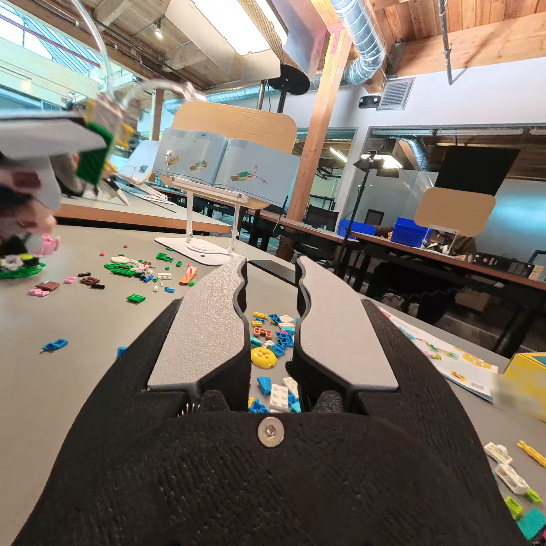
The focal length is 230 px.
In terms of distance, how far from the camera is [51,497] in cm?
4.3

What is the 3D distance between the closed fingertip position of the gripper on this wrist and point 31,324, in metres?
0.257

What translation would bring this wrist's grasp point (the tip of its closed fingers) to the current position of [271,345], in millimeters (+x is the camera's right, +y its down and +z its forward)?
(-3, 99, 135)

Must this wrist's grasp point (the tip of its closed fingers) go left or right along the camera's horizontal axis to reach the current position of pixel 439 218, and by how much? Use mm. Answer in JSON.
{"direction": "right", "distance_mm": 1001}

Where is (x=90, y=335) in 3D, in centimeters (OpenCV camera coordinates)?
(-18.3, 6.2, 23.0)

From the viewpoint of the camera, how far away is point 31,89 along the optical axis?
4.639 meters

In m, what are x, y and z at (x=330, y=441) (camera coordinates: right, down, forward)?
(0.012, 0.035, 0.048)

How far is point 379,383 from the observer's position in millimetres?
63

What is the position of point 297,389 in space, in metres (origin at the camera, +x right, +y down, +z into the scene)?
(0.023, 0.114, 0.223)

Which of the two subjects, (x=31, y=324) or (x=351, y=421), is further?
(x=31, y=324)

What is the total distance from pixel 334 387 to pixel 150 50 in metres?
7.311

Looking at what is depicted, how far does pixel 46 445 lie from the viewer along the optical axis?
0.447 feet

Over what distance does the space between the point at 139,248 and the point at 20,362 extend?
14.85 inches

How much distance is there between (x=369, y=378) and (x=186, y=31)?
974mm

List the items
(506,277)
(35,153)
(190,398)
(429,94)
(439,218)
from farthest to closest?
(429,94)
(439,218)
(506,277)
(35,153)
(190,398)

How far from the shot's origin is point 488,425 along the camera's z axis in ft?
0.807

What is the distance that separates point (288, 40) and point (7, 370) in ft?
10.587

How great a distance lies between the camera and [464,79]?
9.468 ft

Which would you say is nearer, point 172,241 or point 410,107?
point 172,241

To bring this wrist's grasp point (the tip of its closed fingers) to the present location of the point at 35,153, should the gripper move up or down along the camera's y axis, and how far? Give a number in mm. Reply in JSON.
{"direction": "up", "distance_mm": 67}

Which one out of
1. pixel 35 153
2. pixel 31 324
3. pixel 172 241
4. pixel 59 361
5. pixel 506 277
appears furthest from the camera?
pixel 506 277

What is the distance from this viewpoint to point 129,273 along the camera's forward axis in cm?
37.2

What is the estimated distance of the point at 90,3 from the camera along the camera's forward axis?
395.8 centimetres

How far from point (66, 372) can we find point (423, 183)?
4121mm

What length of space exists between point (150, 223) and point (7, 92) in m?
6.955

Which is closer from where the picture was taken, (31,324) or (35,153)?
(35,153)

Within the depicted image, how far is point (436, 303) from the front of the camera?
4.753 feet
